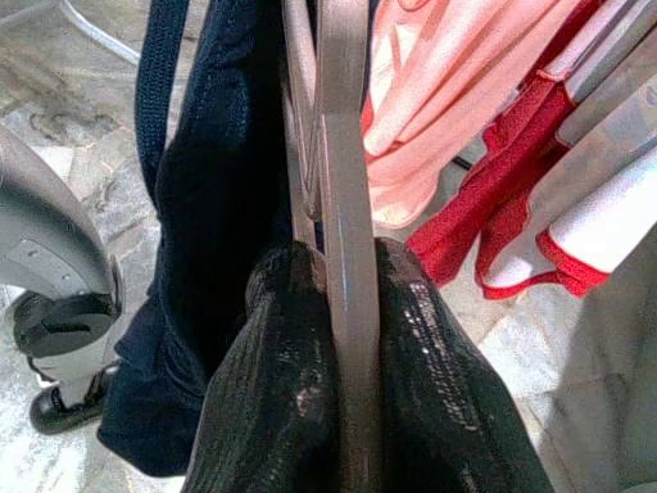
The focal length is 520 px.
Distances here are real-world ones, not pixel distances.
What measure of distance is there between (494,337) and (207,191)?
808mm

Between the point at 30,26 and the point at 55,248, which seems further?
the point at 30,26

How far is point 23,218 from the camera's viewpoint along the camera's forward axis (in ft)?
0.889

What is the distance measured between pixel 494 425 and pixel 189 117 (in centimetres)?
9.3

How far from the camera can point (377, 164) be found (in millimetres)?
587

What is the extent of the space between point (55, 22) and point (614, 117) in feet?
3.442

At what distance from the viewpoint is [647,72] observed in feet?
1.224

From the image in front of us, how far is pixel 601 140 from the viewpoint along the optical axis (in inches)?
15.40

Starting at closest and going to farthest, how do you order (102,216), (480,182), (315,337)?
(315,337), (480,182), (102,216)

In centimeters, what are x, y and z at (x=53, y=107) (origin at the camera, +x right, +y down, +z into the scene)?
(-50.3, -25.4, 90.2)

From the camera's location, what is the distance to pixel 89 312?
369 mm

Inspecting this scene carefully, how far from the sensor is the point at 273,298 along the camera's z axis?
0.070 m

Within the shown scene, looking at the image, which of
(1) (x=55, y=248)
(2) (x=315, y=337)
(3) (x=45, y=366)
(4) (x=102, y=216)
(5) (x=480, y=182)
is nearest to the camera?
(2) (x=315, y=337)

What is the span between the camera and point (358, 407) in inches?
2.55

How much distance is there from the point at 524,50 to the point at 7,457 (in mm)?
752

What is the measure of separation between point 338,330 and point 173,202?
0.248 feet

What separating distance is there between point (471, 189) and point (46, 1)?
3.214 ft

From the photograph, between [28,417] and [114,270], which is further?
[28,417]

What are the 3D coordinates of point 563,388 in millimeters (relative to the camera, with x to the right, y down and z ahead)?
(371, 224, 847)

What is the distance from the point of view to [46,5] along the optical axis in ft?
3.357

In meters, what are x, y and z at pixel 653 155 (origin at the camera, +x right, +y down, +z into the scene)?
(0.216, -0.060, 0.353)

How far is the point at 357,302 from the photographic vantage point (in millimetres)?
68

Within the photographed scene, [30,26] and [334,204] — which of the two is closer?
[334,204]
